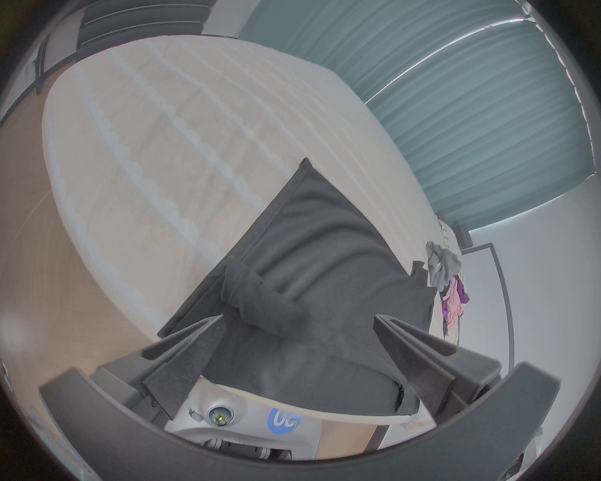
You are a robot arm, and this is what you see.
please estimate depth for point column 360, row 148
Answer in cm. approx. 43.7 cm
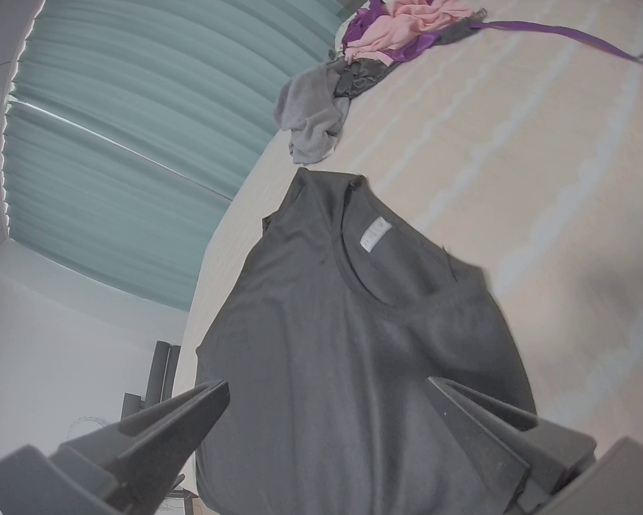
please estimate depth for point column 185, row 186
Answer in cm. approx. 150.5 cm
